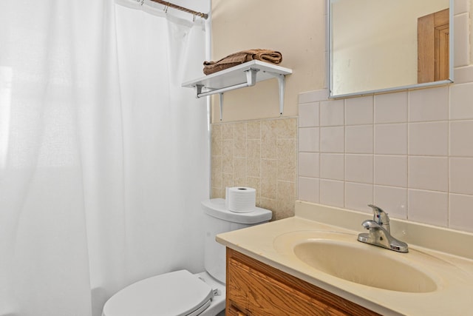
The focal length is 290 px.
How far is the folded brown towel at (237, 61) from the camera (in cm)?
131.8
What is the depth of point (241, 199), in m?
1.375
